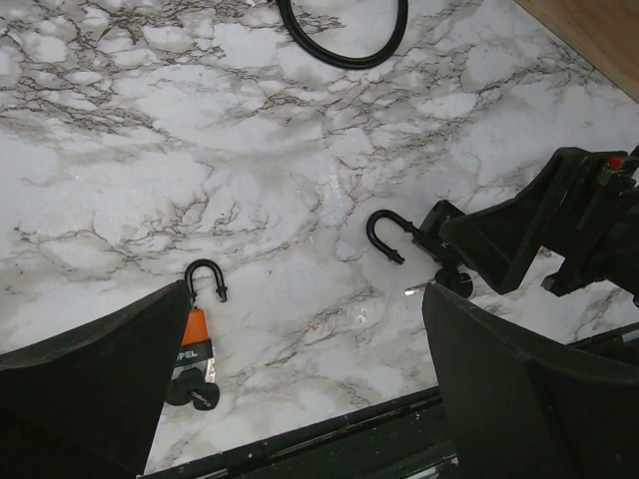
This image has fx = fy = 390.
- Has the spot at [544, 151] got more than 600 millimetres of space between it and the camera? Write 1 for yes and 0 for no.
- 0
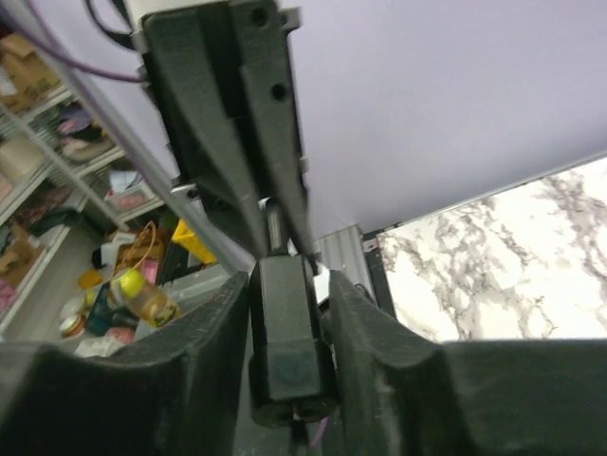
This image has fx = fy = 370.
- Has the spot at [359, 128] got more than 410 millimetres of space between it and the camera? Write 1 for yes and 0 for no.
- 1
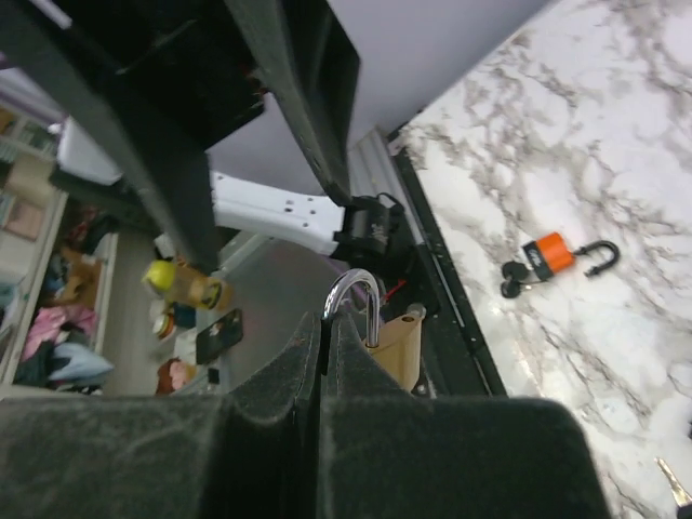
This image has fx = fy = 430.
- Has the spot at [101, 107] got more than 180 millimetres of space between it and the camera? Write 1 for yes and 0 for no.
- 0
